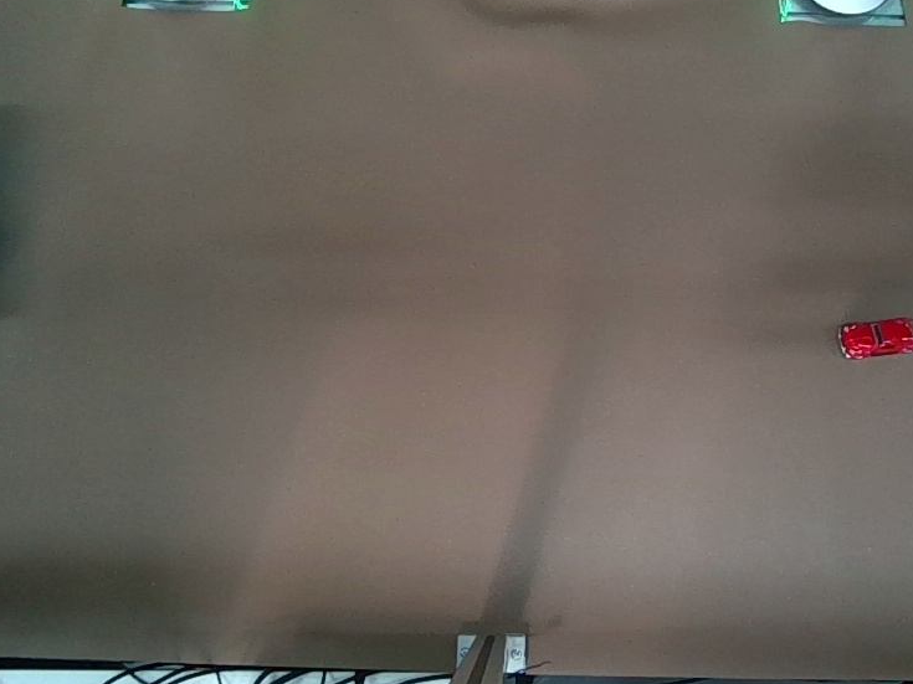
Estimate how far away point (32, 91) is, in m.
1.21
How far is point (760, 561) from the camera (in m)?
1.00
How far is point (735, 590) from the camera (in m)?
0.98
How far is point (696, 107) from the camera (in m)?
1.19
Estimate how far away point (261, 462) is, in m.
1.03
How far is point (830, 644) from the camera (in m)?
0.96
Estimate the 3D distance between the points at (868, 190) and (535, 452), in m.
0.60
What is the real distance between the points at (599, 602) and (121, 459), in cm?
62.8
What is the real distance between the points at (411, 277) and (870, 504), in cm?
65.9
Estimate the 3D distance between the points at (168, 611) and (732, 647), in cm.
67.7
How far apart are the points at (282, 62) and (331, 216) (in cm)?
26.5
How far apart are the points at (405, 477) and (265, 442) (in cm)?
18.7
